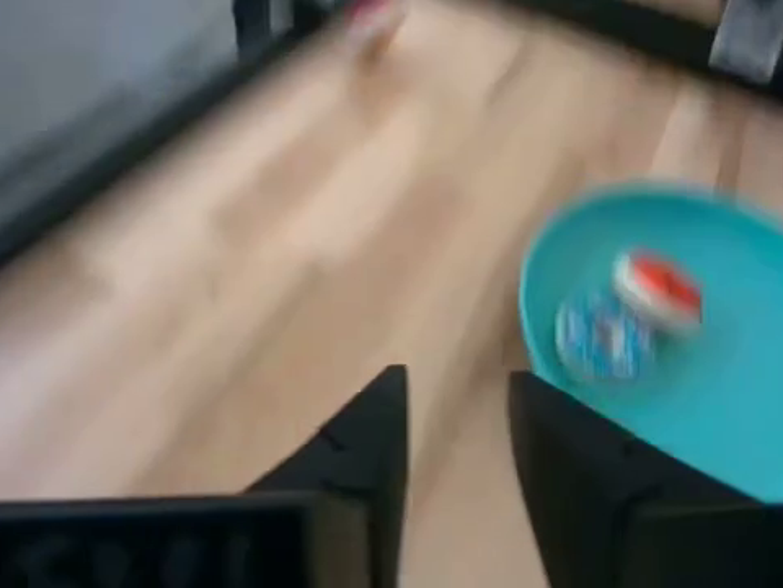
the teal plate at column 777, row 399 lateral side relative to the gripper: right
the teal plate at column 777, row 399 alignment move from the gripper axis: 0.187 meters to the right, 0.094 meters down
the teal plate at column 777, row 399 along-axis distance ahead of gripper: 0.156 meters
